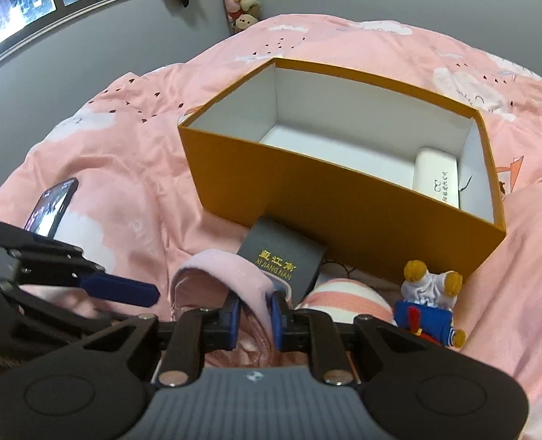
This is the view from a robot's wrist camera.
Q1. Work out how far pixel (279, 81) is from the camera's viewpoint. [inches]
A1. Approximately 15.5 in.

Q2. Of the two, pixel (162, 128) and pixel (375, 178), which is closest to the camera?
A2. The nearer one is pixel (375, 178).

Q3. What is the distance between the camera and pixel (343, 314), in inches?
A3. About 4.5 in from the camera.

Q4. Tell me the distance between the camera and pixel (44, 104). [inches]
A4. Approximately 37.1 in.

Q5. At what distance from the camera does pixel (391, 72) appear, in inches?
A5. Pixel (391, 72) sits about 17.4 in away.

Q6. Could you estimate how far pixel (440, 68) is from the camera, in inches?
A6. It's 18.6 in away.

Q7. Could you tell me how far apart pixel (391, 72) and pixel (343, 314) really are, in inches?
A7. Straight line: 19.6 in.

